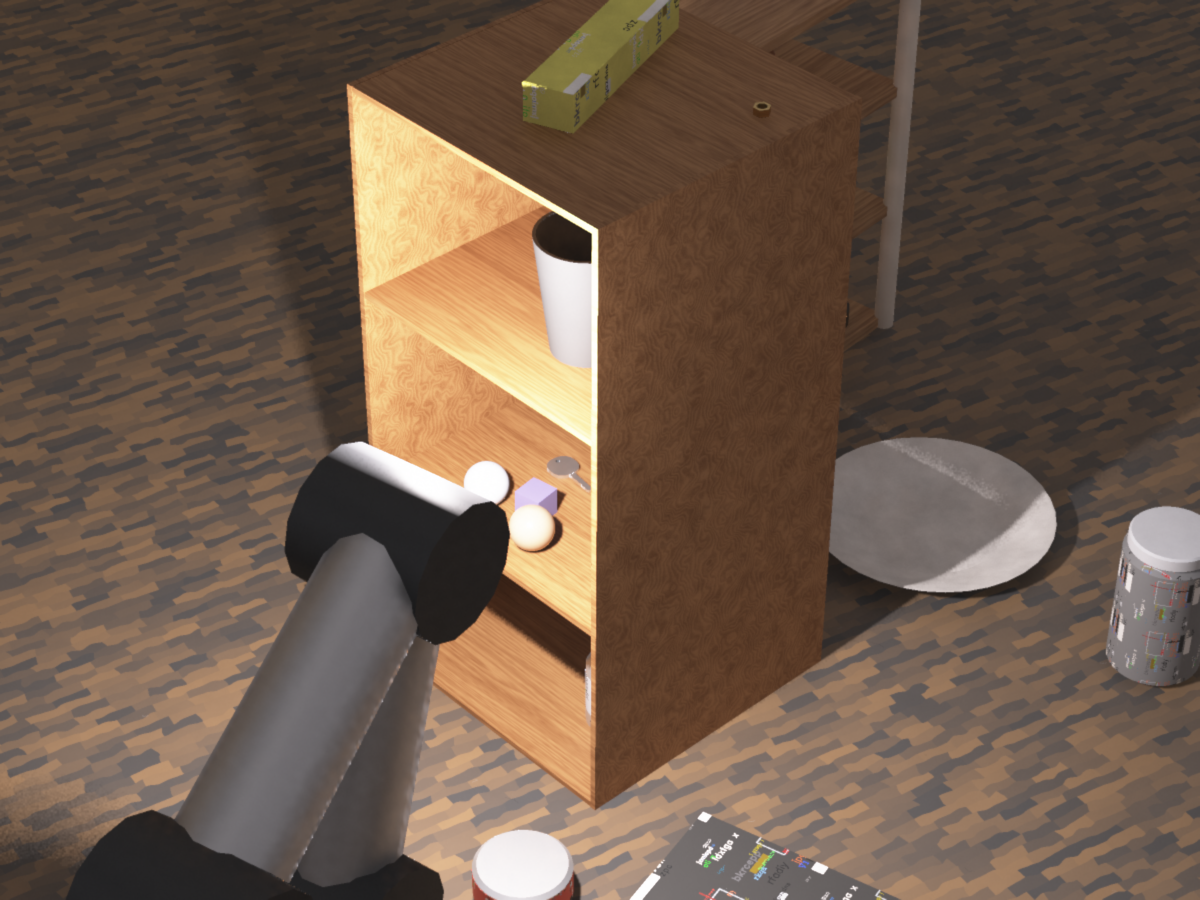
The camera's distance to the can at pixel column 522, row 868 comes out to 2.2 m.
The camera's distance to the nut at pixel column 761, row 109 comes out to 2.1 m.
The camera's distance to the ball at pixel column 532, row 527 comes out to 2.2 m.
